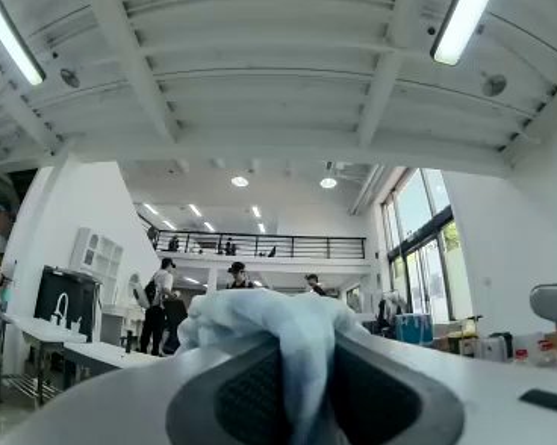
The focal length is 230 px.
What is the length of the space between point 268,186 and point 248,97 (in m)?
5.980

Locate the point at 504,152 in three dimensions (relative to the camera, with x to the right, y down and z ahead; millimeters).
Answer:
(2793, -883, 1988)

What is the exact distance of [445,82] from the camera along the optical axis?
1464 mm

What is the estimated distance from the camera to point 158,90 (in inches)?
72.20

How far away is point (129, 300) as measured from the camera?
4693 millimetres

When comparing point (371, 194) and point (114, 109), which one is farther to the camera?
point (371, 194)

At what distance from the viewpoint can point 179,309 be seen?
2257 mm

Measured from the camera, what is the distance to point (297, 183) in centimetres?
794.5

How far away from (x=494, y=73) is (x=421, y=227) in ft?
13.864

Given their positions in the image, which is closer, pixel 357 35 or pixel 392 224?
pixel 357 35

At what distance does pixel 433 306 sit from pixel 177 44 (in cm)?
577.0

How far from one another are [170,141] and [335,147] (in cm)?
169.2

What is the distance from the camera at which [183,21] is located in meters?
1.289

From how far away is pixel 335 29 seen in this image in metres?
1.278

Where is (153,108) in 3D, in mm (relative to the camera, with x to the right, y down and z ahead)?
(-1156, -1024, 1860)

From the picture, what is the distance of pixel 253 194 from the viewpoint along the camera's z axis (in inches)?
306.59

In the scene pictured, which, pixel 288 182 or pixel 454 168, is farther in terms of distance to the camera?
pixel 288 182

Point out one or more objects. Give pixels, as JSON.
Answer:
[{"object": "cloth", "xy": [309, 362]}]
